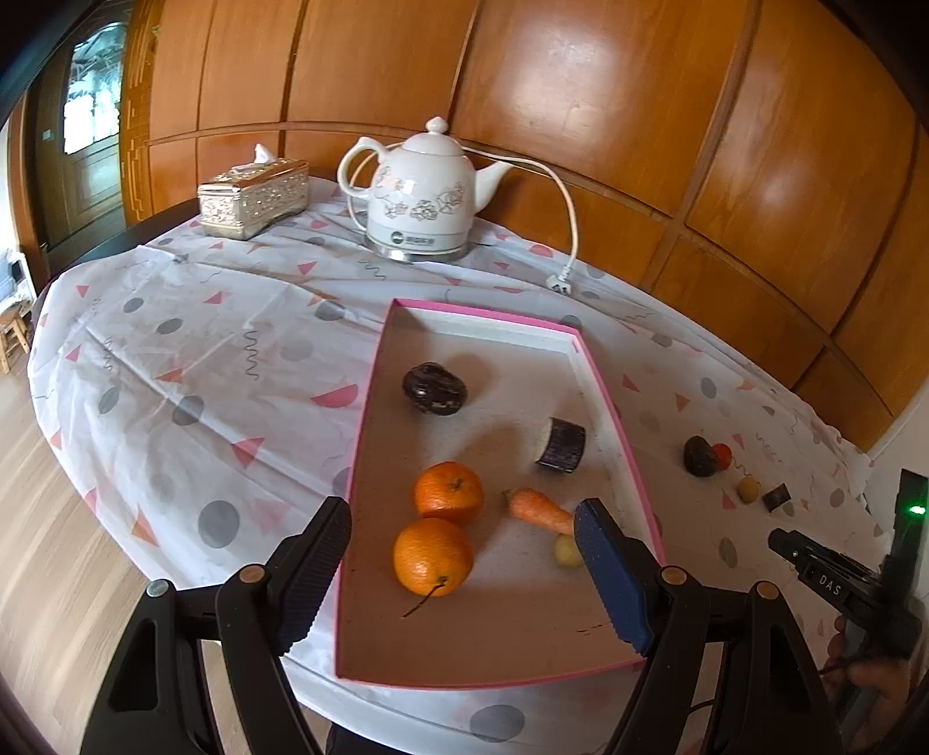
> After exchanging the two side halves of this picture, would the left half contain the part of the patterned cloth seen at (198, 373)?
no
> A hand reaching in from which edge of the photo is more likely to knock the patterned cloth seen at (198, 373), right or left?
left
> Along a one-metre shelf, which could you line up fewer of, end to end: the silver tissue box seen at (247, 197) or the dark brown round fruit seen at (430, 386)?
the silver tissue box
